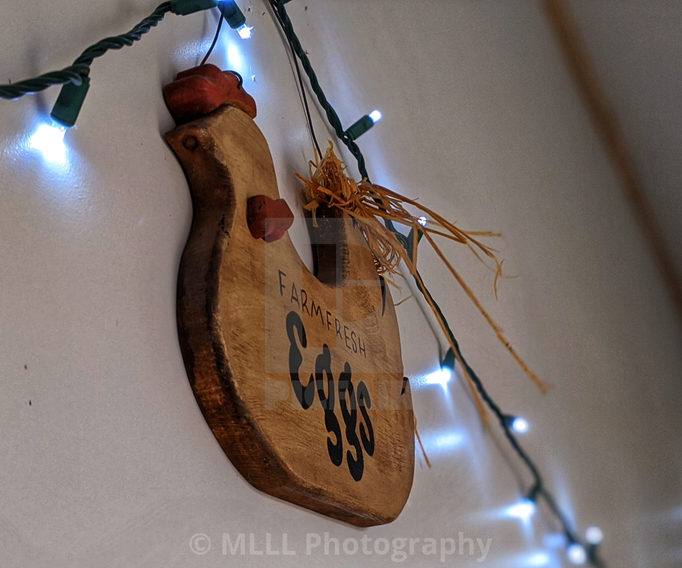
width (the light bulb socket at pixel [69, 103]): 0.010 meters
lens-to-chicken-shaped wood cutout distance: 0.512 meters
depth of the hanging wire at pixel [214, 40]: 0.533 meters
